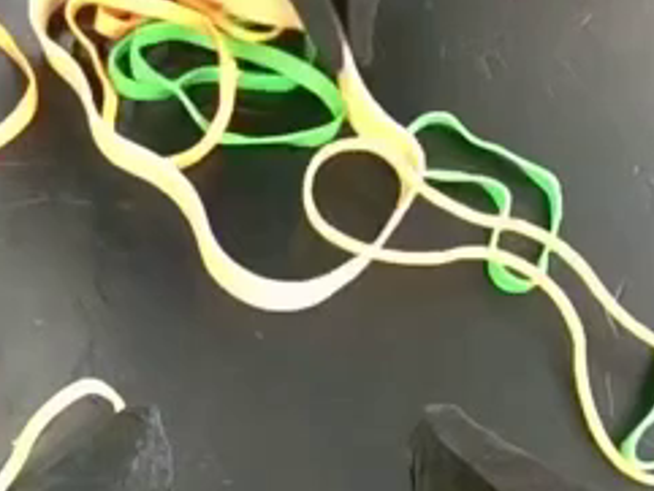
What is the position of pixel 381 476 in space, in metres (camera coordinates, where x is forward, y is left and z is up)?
(0.238, -0.014, -0.062)

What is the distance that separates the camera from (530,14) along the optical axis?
1.055 feet

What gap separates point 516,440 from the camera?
0.250 m

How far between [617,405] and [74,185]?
0.170 meters

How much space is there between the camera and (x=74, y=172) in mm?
262

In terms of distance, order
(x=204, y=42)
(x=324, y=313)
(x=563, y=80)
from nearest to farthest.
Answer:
(x=324, y=313) → (x=204, y=42) → (x=563, y=80)

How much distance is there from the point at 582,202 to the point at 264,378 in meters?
0.118

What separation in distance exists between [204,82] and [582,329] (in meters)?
0.138

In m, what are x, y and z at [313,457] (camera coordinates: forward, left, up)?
(0.237, 0.004, -0.057)

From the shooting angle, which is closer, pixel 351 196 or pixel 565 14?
pixel 351 196

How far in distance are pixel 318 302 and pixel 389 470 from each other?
0.169 feet

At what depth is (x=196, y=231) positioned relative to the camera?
0.826ft

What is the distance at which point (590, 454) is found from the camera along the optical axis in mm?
252

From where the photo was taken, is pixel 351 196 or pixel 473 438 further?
pixel 351 196

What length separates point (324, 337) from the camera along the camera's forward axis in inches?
9.95

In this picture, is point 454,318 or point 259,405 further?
point 454,318

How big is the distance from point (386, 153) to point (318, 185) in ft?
0.074

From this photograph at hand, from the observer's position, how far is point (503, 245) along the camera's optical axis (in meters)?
0.277

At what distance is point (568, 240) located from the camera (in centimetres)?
28.2

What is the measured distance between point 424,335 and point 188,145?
9.2cm

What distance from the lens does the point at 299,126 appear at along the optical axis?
0.283 meters

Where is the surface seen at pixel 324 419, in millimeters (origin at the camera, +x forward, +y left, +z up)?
(242, 1, -48)

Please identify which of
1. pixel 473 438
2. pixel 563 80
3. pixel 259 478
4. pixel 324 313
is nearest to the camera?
pixel 473 438
